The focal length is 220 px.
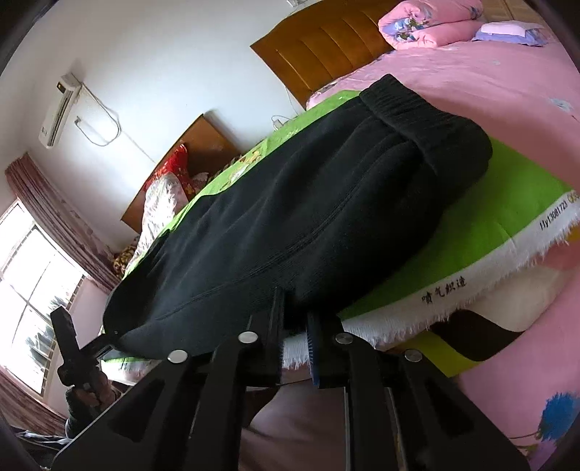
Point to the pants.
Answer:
[290, 203]

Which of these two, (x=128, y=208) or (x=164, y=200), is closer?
(x=164, y=200)

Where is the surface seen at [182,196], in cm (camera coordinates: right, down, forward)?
(-72.9, -29.5, 136.2)

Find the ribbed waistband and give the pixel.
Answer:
[424,112]

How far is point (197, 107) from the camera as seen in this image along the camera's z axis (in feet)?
4.614

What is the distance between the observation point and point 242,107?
145.0 cm

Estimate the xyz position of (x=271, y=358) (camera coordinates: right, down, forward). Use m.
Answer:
(-0.007, 0.042, 0.071)

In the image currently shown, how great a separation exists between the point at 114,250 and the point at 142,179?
1.067 metres

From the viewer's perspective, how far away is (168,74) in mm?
1177

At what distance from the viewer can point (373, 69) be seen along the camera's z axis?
85.2 centimetres

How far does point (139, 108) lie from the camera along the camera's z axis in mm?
1300

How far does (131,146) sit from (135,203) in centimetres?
59.3

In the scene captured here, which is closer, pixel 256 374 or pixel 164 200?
pixel 256 374

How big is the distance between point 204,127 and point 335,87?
1045 millimetres

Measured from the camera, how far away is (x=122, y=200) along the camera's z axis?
1.825m

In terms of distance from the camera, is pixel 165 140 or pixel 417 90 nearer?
pixel 417 90

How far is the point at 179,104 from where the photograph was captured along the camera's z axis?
4.464 ft

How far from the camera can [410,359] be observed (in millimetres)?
63

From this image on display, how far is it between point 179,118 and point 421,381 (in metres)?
1.960
